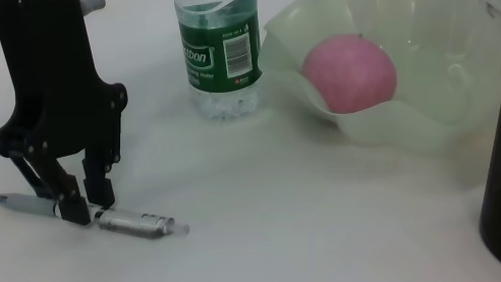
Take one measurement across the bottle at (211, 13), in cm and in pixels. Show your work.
Physical size ≈ 5.7 cm
Endpoints: (178, 18), (256, 7)
Size in the image = √((256 − 178)² + (18 − 7)²) = 79 px
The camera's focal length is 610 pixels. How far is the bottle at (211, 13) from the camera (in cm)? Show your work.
Depth = focal length × physical size / size in the image = 610 × 5.7 / 79 = 44.0 cm
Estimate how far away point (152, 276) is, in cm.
36.5
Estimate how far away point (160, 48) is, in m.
0.602
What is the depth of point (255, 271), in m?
0.357
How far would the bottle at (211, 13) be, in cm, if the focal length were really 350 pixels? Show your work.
Depth = focal length × physical size / size in the image = 350 × 5.7 / 79 = 25.3 cm
